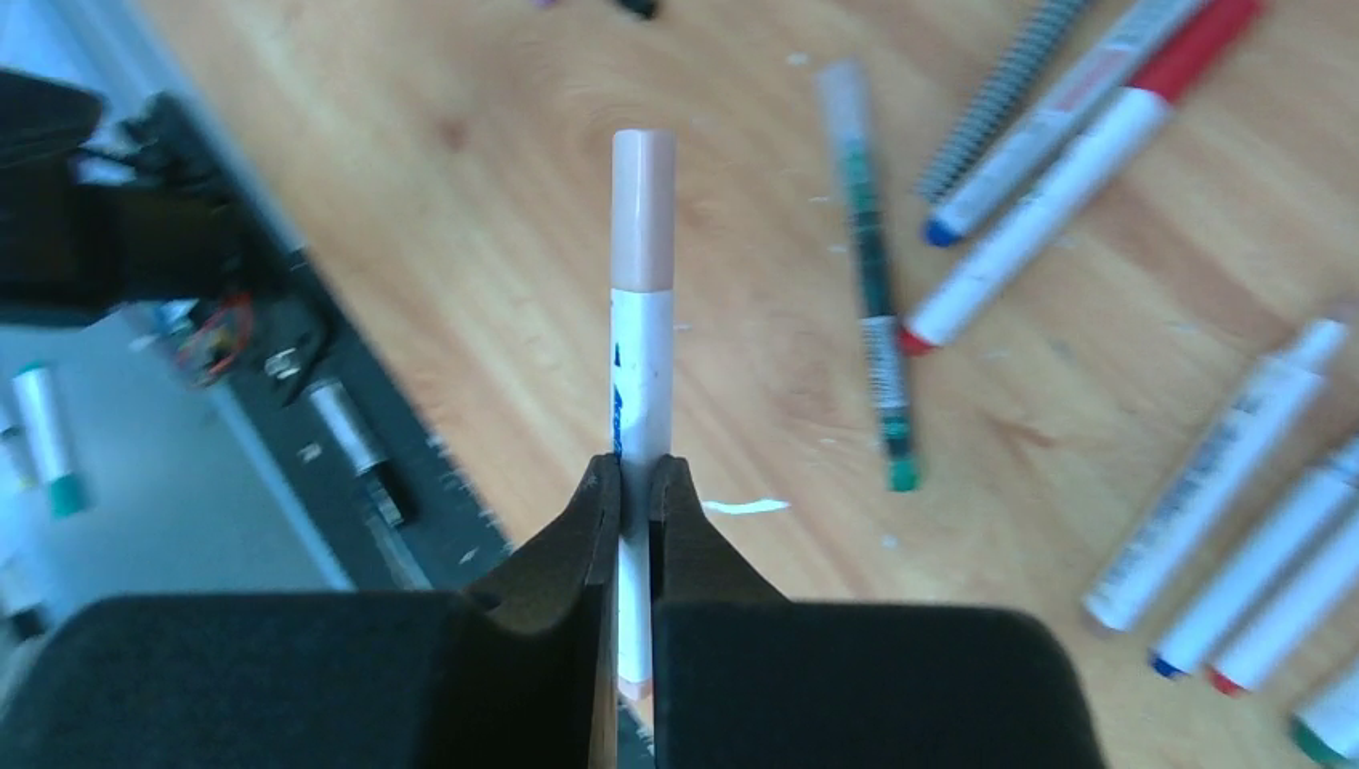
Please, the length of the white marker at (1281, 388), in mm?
Approximately 106 millimeters.
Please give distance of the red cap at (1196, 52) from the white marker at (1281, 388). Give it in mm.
Approximately 90 millimeters.
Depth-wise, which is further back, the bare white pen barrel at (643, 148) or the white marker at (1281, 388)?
The white marker.
